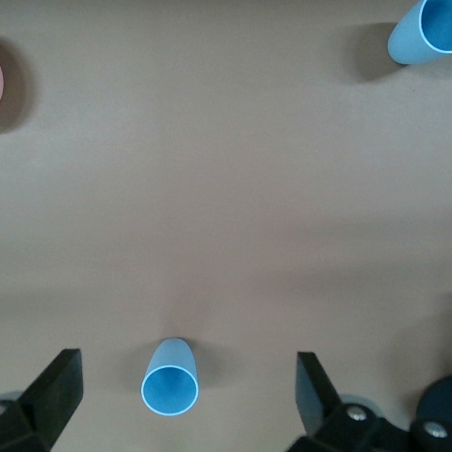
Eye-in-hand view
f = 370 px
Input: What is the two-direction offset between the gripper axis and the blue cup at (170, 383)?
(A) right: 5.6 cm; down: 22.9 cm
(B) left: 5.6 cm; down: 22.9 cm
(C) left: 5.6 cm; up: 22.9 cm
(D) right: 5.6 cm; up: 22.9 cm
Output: B
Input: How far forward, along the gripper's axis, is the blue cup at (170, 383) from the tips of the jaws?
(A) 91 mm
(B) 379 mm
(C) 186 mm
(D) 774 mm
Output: B
